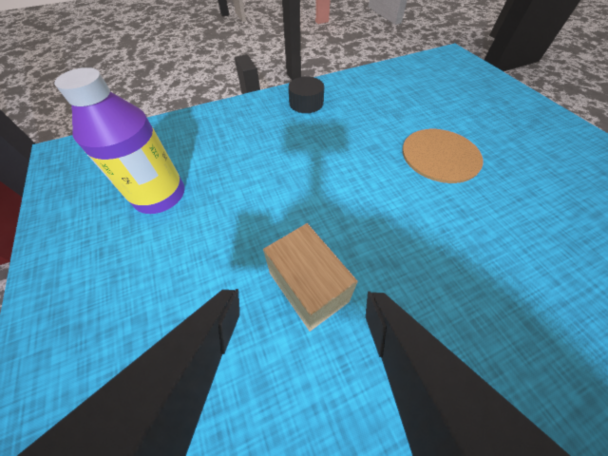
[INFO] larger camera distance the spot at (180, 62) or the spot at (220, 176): spot at (180, 62)
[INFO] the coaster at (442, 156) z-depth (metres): 0.33
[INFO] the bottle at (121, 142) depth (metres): 0.22
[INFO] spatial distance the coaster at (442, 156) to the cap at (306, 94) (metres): 0.19
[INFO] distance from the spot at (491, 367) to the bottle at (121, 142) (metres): 0.34
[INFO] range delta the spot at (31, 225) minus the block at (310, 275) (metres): 0.09
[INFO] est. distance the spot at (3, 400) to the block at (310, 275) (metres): 0.24
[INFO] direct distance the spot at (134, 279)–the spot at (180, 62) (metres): 2.59
